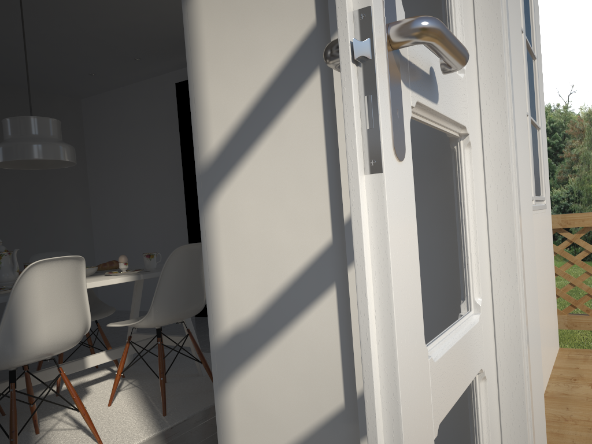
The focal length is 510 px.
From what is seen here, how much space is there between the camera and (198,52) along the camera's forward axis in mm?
1541

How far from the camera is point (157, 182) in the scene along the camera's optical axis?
5.65 metres

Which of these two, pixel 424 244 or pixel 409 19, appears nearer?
pixel 409 19

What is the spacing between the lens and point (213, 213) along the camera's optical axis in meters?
1.55

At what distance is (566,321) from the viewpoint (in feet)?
13.4

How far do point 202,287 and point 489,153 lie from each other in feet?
6.15

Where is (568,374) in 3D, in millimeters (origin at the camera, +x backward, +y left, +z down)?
(-3248, -1728, 839)

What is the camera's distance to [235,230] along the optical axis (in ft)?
4.96

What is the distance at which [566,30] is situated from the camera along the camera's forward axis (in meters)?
8.74

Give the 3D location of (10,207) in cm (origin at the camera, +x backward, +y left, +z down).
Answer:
(-543, 302, -36)

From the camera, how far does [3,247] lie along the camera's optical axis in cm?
240

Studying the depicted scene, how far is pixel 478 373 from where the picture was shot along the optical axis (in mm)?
966

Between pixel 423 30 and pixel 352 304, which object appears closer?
pixel 423 30

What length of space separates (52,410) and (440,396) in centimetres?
246

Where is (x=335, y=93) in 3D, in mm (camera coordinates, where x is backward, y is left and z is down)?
(-1271, -97, -369)

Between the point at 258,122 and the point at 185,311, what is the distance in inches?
53.4

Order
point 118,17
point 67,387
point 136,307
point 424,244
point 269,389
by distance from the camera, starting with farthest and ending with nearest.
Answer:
point 118,17
point 136,307
point 67,387
point 269,389
point 424,244

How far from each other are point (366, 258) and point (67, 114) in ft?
20.8

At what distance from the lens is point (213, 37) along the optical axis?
151 centimetres

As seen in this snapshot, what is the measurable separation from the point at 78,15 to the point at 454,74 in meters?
3.88

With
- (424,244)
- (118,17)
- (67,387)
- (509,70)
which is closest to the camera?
(509,70)

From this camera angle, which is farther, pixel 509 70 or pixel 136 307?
pixel 136 307

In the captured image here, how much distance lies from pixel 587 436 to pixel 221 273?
6.37 ft
